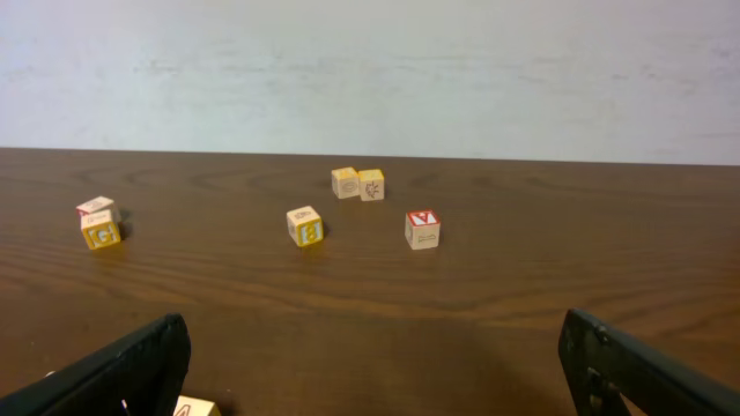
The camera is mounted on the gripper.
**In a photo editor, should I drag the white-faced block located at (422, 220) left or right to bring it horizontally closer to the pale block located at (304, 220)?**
Left

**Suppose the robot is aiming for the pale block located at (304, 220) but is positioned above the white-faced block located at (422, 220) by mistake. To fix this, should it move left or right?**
Left

